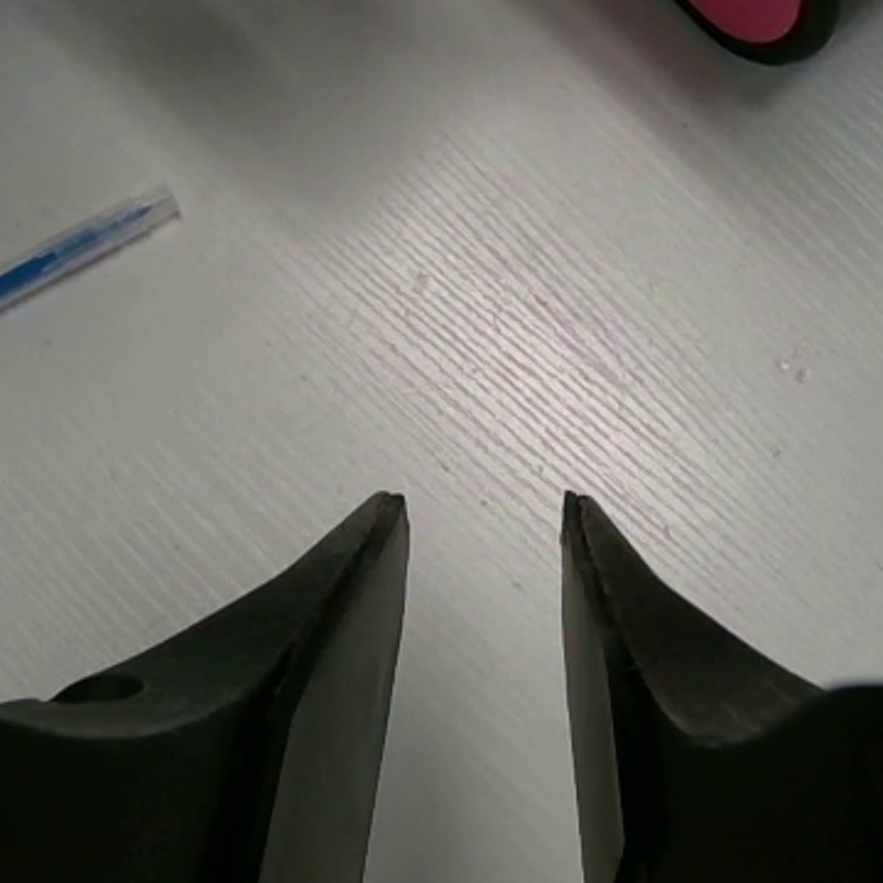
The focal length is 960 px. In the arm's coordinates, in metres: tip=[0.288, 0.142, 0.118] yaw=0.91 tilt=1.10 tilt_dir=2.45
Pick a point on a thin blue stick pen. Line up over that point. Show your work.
Thin blue stick pen: at (99, 236)
Spot straight below the gripper: (469, 558)
Offset right in the picture ≈ -0.101 m
Offset up in the picture ≈ 0.084 m
Picture right, in the arm's axes = (cos(yaw), sin(yaw)) = (cos(0.91), sin(0.91)) = (0.614, 0.790)
Picture up, in the arm's axes = (-sin(yaw), cos(yaw)) = (-0.790, 0.614)
Move = offset right · picture right + offset up · picture up = -0.101 · (0.614, 0.790) + 0.084 · (-0.790, 0.614) = (-0.128, -0.028) m
Goal = tip + move = (0.288, 0.142) + (-0.128, -0.028) = (0.160, 0.114) m
Distance to move = √((-0.128)² + (-0.028)²) = 0.131 m
Lined up before the move (within 0.02 m)? 0.131 ≥ 0.02, so no
